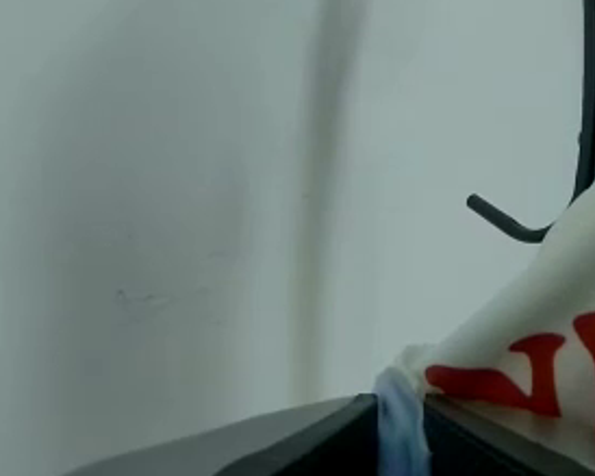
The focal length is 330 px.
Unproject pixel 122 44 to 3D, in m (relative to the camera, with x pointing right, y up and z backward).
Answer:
(-0.205, 0.209, -0.336)

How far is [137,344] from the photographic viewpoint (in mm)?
405

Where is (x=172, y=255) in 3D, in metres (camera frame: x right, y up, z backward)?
(-0.152, -0.021, -0.407)

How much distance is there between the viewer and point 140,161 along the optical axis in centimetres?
37.3

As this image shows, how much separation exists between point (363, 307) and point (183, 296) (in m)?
0.288

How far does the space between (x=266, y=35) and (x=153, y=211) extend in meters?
0.258

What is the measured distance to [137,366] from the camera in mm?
408

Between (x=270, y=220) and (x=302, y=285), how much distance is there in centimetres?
11.1

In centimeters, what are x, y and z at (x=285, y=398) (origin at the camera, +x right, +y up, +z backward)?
(-2.8, -25.9, -51.2)

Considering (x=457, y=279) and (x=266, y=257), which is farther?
(x=457, y=279)

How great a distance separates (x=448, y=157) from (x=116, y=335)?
603 millimetres

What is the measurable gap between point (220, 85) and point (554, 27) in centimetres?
98.5

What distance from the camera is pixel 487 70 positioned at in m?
0.575

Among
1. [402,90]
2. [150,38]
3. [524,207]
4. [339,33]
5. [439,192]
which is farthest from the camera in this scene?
[524,207]

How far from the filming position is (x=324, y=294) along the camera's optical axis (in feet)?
1.671

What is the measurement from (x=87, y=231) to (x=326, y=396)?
441 millimetres

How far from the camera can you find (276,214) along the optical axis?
1.485ft

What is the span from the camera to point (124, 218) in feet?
1.236

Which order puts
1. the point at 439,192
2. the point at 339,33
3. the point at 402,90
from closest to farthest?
1. the point at 339,33
2. the point at 402,90
3. the point at 439,192

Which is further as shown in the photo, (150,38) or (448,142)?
(448,142)

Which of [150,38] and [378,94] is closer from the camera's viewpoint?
[150,38]

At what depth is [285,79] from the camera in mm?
421

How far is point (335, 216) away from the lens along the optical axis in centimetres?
49.2
